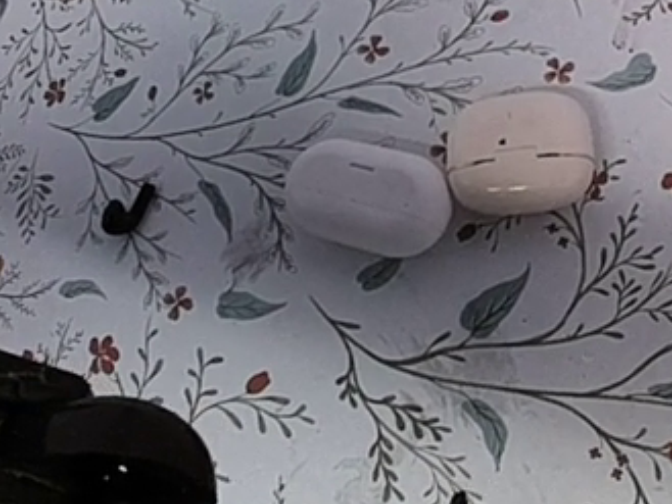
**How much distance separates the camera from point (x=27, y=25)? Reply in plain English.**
The distance from the camera to point (x=27, y=25) is 41 centimetres.

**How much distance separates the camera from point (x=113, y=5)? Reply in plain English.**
The distance from the camera to point (x=113, y=5) is 38 centimetres.

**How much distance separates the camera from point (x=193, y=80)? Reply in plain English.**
The distance from the camera to point (x=193, y=80) is 33 centimetres.

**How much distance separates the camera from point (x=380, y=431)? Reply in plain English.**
The distance from the camera to point (x=380, y=431) is 25 centimetres.

